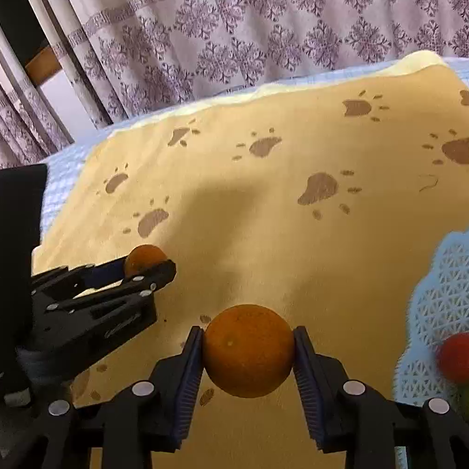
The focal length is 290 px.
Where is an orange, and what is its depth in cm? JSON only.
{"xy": [247, 345], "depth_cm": 10.1}
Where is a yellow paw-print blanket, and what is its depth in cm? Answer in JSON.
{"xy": [312, 204], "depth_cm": 24.4}
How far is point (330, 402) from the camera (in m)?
0.074
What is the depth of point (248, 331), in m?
0.105
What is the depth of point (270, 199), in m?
0.268
